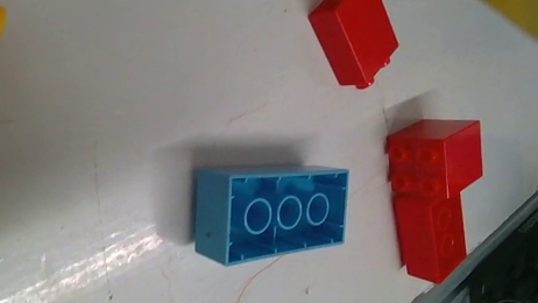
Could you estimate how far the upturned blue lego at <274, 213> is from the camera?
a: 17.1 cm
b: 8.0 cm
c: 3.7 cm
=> a
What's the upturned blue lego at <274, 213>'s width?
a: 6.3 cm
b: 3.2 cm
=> b
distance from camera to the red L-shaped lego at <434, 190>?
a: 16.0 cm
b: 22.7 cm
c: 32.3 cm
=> b
